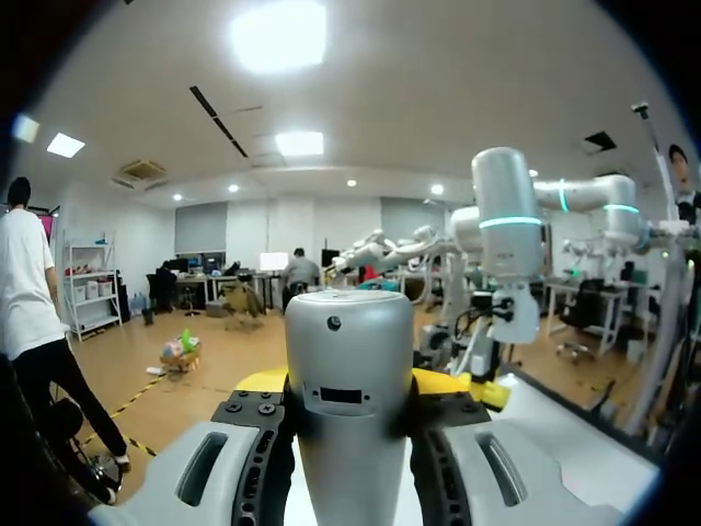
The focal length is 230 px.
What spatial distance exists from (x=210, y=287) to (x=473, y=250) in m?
5.12

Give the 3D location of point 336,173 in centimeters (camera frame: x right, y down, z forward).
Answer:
(-33.2, -167.4, 372.8)

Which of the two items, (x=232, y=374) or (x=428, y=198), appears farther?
(x=428, y=198)

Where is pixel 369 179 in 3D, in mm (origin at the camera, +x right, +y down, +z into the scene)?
(248, -1692, 4028)

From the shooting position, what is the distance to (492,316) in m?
0.29

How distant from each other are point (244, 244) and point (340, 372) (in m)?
5.11

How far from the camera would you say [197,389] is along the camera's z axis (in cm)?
147.1

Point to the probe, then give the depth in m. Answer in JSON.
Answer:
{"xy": [348, 362], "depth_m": 0.069}

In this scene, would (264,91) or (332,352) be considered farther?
(264,91)

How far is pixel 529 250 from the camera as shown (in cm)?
24.5

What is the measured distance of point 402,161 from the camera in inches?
131.62

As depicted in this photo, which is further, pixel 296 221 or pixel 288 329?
pixel 296 221

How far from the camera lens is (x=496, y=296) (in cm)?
28.1

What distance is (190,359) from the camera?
68.91 inches

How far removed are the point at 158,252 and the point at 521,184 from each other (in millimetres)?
5927

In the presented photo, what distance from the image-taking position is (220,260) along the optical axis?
450.6cm

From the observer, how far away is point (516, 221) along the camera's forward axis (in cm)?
24.9

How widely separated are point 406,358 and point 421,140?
3.24m
